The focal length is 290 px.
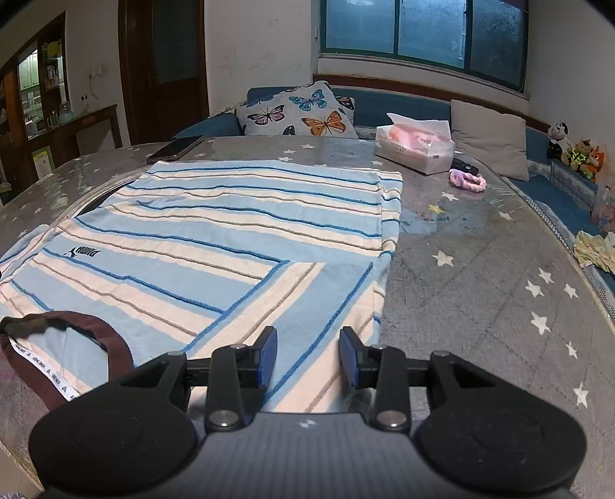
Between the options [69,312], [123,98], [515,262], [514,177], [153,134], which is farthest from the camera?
[153,134]

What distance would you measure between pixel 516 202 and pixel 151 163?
67.4 cm

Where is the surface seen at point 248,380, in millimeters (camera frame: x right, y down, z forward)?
(-20, 40, 92)

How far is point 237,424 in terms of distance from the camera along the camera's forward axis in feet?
0.178

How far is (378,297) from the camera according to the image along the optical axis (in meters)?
0.189

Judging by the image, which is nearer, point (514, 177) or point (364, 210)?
point (364, 210)

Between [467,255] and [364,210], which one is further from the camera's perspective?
[364,210]

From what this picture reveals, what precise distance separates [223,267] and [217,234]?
5.4 cm

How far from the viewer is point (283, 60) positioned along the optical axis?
5.335 feet

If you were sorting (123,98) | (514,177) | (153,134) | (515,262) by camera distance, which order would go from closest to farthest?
(515,262) < (514,177) < (123,98) < (153,134)

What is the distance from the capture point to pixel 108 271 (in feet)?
0.714

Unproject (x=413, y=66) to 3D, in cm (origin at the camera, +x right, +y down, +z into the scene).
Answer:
(91.4, -172.2, 189.7)

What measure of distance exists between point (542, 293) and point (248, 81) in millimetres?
2150

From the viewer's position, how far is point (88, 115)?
158.9 cm

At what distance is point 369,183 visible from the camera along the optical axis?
1.181 ft

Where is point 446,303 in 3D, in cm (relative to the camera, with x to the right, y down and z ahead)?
(10.9, 2.9, 20.2)

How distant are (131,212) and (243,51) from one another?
1.960 m

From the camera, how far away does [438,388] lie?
0.225 feet

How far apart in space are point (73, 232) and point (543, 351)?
512 mm

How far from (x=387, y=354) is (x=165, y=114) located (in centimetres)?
274.3

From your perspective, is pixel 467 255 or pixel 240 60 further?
pixel 240 60

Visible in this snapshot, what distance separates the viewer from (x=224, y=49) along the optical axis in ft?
5.187

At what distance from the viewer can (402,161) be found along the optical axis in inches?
17.40
